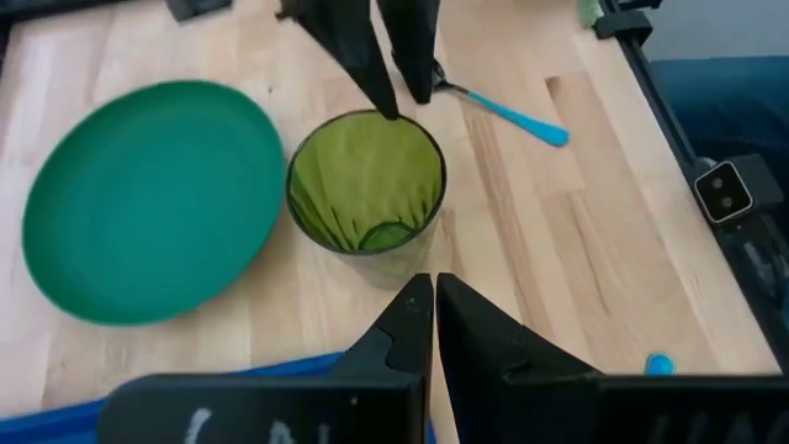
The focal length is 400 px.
In this image, the teal-green plate at column 152, row 211 sits on the gripper's left.
Distance from the claw tips to the olive-green cup at column 367, row 165 is estimated at 167mm.
Getting the TCP in line with the spoon at column 546, row 131 takes 134mm right and 9mm up.
For the fingertips to be even with the spoon at column 546, row 131, the arm must advance 302mm.
Projected onto the approach axis, the distance from the fingertips to the teal-green plate at column 152, row 211 comes to 278mm.
